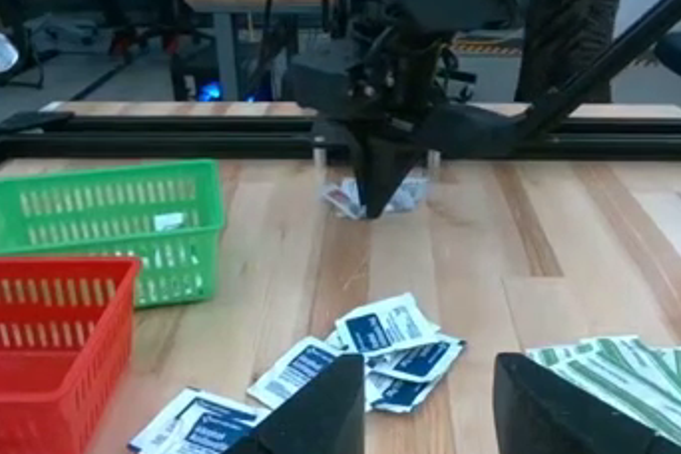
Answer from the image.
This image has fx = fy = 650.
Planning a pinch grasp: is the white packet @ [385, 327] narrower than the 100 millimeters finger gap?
yes
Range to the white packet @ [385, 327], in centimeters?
about 37.3 centimeters
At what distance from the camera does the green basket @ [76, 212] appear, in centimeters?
about 45.5 centimeters
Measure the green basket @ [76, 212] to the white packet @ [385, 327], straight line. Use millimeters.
about 244 millimeters
